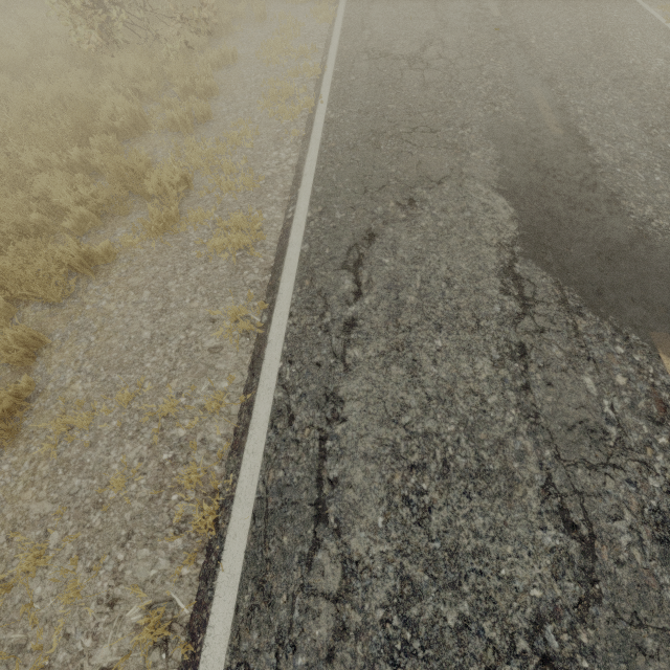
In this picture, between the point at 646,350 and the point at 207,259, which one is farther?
the point at 207,259

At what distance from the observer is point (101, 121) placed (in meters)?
6.10

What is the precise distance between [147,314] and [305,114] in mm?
4619

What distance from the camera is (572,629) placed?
6.83 ft

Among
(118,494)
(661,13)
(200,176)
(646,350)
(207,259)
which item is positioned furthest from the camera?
(661,13)

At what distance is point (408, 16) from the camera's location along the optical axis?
7.89 metres

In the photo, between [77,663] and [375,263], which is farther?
[375,263]

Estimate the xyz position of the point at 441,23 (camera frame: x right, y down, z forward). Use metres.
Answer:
(2.38, -6.98, 7.50)

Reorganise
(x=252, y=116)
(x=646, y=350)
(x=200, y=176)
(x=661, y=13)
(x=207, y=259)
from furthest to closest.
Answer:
1. (x=661, y=13)
2. (x=252, y=116)
3. (x=200, y=176)
4. (x=207, y=259)
5. (x=646, y=350)

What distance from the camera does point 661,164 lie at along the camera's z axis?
4516 mm

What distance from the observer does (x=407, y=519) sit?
2.46 metres

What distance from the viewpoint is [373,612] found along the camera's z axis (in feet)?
7.21

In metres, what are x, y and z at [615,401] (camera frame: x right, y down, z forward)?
(2.36, 0.56, 2.82)

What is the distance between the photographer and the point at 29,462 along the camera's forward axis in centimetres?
301

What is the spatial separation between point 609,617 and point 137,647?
3.11 meters

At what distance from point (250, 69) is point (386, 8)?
4.01 meters

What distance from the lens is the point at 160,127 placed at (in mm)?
5984

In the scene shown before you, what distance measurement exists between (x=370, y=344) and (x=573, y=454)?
72.9 inches

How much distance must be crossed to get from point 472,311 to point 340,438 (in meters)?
1.83

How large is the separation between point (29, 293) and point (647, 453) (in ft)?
19.8

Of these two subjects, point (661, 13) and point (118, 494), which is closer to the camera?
point (118, 494)

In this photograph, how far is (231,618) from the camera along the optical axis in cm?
225

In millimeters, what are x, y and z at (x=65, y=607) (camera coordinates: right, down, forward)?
(-1969, 1992, 2447)
